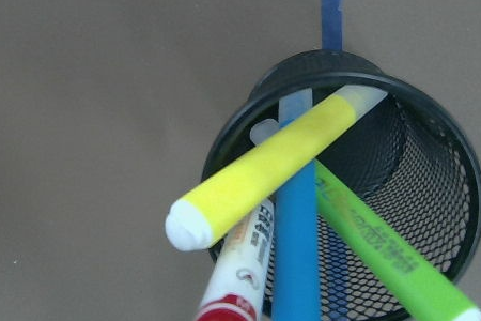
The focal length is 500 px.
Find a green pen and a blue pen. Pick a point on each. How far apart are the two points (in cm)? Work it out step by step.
Green pen: pixel (391, 257), depth ≈ 15.9 cm
Blue pen: pixel (296, 261), depth ≈ 15.8 cm
Gap in the image plane ≈ 3.1 cm
Depth gap = 15.9 - 15.8 = 0.1 cm
Total distance = √(gap in the image plane² + depth gap²) = √(3.1² + 0.1²) = 3.1 cm
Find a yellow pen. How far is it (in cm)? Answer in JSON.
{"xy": [266, 169], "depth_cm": 15.8}
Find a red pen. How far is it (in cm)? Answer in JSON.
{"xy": [231, 316], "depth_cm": 11.6}
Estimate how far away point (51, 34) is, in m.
0.25
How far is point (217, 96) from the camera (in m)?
0.25
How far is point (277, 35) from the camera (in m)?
0.24
